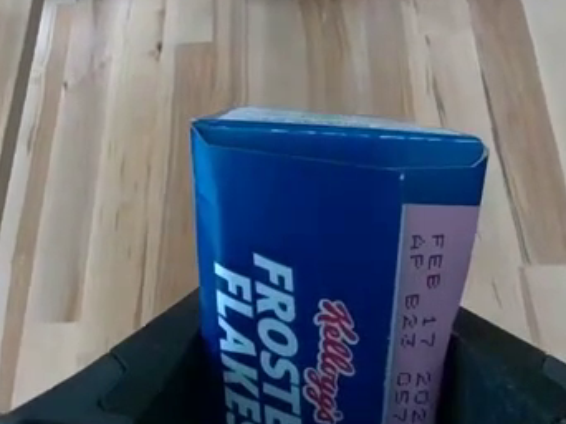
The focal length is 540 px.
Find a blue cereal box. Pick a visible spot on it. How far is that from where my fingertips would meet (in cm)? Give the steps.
Where the fingertips would meet: at (318, 312), depth ≈ 11.0 cm
Blue cereal box: at (340, 196), depth ≈ 7.4 cm
Forward = object depth − fingertip depth = 7.4 − 11.0 = -3.6 cm
Right of the fingertips ≈ 0.0 cm
Down from the fingertips ≈ -2.2 cm
Straight-line distance = √(forward² + right² + down²) = √((-3.6)² + 0.0² + (-2.2)²) = 4.2 cm
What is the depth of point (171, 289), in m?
0.39
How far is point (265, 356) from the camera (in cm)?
7.8
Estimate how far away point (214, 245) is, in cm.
7.7
